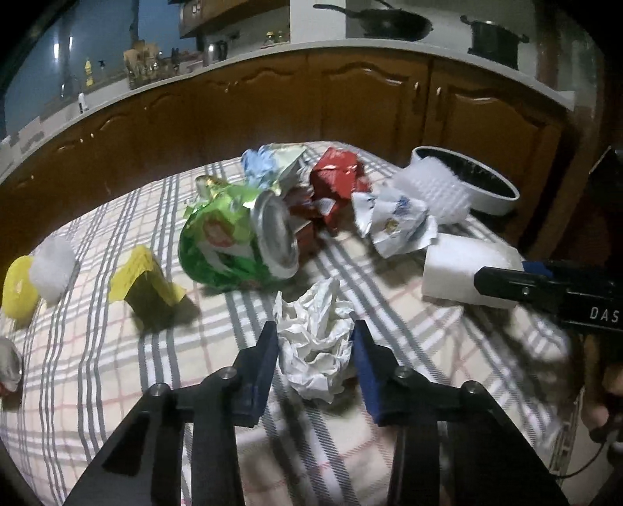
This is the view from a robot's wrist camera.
Is it the case that the crumpled white paper ball located at (315, 343) is closer to the camera than point (404, 339)? Yes or no?
Answer: yes
Is it the case that point (226, 88) is closer to the camera than point (419, 268)? Yes or no?
Answer: no
Is it the case that point (218, 404) is closer to the camera than point (190, 79)? Yes or no?
Answer: yes
